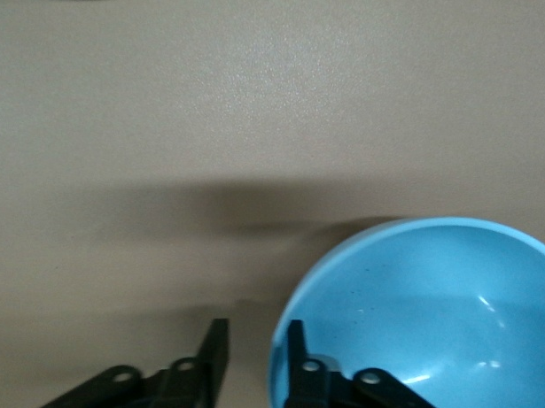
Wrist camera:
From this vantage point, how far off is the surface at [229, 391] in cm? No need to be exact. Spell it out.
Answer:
Twenty centimetres.
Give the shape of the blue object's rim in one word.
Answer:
Round
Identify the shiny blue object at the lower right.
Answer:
It is a bowl.
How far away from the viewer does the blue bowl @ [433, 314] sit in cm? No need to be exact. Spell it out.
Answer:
Eighteen centimetres.
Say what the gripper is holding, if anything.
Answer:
Nothing; its fingers are open.
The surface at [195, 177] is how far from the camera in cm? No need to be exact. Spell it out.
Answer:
Seventeen centimetres.
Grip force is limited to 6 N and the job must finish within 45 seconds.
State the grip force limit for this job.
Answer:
The grip force limit is 6 N.
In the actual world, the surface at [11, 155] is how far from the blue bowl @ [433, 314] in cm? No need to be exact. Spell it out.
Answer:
Twenty-three centimetres.
